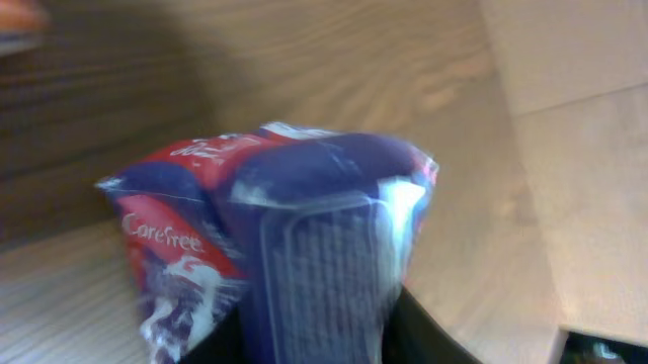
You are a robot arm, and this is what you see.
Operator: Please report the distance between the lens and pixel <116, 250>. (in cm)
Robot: 16cm
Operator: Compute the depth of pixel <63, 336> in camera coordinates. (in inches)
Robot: 5in
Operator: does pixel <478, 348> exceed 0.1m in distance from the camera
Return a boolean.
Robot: true
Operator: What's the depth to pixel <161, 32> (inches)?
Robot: 7in
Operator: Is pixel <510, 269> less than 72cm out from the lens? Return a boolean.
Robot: true
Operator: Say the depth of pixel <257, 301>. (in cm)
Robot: 6cm
